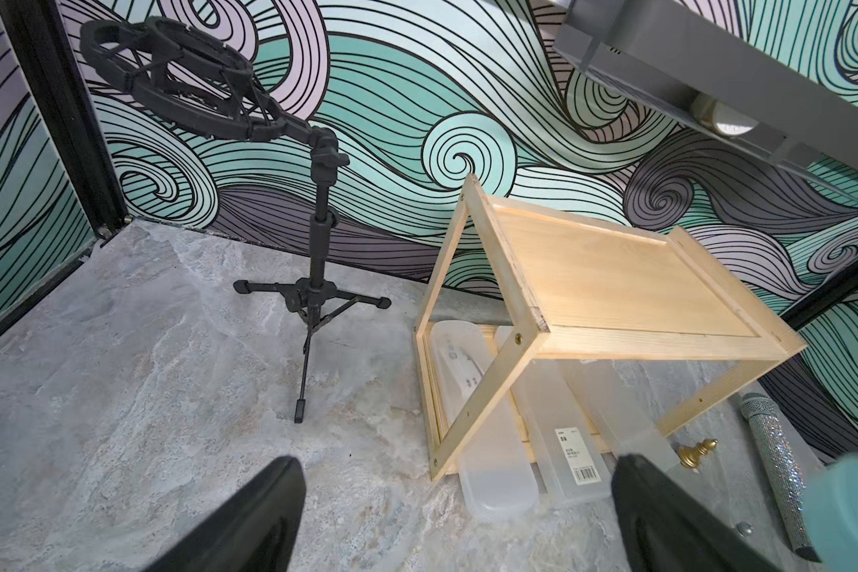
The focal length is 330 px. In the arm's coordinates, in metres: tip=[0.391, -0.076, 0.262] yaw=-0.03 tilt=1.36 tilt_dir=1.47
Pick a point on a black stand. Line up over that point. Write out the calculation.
Black stand: pixel (311, 291)
Where the gripper would land: below the image
Offset right in the image: about -0.111 m
Offset up in the image: about 0.225 m
Image right, in the arm's axes = (cos(yaw), sin(yaw)) = (cos(-0.03), sin(-0.03)) = (1.000, -0.030)
Image up, in the arm's axes = (-sin(yaw), cos(yaw)) = (0.030, 1.000)
Move = offset right * image right + offset up * image up = -0.111 * (1.000, -0.030) + 0.225 * (0.030, 1.000) = (-0.104, 0.228) m
New position = tip + move = (0.391, -0.076) + (-0.104, 0.228) = (0.287, 0.152) m
Length of the move = sqrt((-0.104)^2 + 0.228^2) = 0.251 m
Lined up already (within 0.02 m)? 0.251 >= 0.02, so no
